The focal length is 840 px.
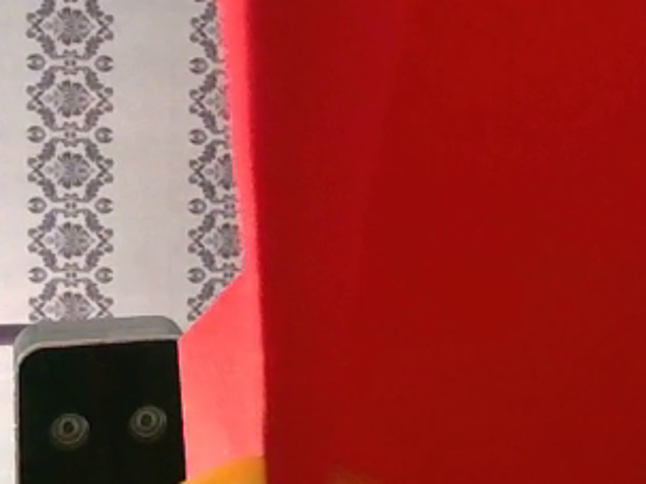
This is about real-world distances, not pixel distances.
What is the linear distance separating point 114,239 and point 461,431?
628 mm

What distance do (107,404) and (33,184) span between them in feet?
1.72

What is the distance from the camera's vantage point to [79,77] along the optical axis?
2.225 feet

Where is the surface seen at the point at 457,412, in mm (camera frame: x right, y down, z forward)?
(17, 22, 109)

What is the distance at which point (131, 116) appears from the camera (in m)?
0.69

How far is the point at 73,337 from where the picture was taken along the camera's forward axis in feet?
0.67

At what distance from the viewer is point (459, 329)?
0.11 m

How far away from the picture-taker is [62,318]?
0.71 m

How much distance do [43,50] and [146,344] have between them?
53.1 cm

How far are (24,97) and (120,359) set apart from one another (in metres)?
0.53

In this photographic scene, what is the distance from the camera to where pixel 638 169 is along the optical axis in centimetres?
11.3

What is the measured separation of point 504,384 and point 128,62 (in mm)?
623

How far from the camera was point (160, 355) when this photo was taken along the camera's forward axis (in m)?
0.21

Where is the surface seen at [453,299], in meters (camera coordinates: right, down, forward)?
(0.016, 0.007, 0.109)

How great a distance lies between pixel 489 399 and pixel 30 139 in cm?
63.7

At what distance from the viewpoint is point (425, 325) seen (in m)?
0.11

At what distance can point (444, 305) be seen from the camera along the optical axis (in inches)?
4.27

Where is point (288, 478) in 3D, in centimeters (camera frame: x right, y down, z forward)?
(-0.3, 1.9, 6.8)
